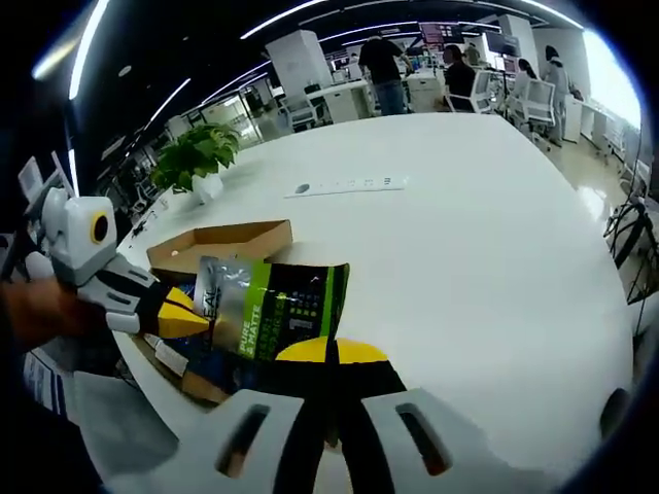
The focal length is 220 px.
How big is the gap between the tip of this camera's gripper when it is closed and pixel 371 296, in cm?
15.1

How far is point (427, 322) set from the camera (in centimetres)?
22.2

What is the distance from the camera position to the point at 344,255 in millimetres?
337

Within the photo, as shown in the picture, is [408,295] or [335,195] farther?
[335,195]

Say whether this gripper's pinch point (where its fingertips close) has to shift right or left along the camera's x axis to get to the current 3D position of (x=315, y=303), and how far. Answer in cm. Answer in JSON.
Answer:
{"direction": "left", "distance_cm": 2.1}

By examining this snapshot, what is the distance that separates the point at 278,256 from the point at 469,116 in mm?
887

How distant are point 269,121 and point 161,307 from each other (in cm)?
562.3

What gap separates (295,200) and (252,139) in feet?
16.96

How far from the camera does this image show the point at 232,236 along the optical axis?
43.0 centimetres

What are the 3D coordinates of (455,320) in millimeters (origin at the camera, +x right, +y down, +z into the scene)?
(145, 89, 210)

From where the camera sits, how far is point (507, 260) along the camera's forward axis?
9.04 inches

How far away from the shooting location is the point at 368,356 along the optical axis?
3.52 inches

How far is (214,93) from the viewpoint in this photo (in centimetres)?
460.3

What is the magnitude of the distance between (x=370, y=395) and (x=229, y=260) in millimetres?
154

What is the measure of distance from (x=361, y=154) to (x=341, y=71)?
542.8 cm

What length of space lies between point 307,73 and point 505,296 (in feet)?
19.06

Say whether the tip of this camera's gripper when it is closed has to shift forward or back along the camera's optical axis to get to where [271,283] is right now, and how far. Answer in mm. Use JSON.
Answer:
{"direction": "forward", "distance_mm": 21}

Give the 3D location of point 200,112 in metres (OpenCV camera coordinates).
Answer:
(-3.921, -3.949, 4.801)

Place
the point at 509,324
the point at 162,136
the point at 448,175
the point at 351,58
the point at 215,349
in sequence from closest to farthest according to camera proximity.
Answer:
the point at 215,349 → the point at 509,324 → the point at 448,175 → the point at 351,58 → the point at 162,136

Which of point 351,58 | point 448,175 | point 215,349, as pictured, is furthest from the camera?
point 351,58

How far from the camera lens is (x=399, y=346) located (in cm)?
21.5

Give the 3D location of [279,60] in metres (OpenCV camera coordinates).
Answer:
(-1.274, -4.611, 3.896)

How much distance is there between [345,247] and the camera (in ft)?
1.14

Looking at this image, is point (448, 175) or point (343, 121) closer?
point (448, 175)

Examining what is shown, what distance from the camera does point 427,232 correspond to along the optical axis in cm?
31.6

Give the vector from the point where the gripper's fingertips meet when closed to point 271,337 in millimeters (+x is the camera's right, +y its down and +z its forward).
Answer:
(-52, 9, 7)

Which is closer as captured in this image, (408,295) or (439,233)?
(408,295)
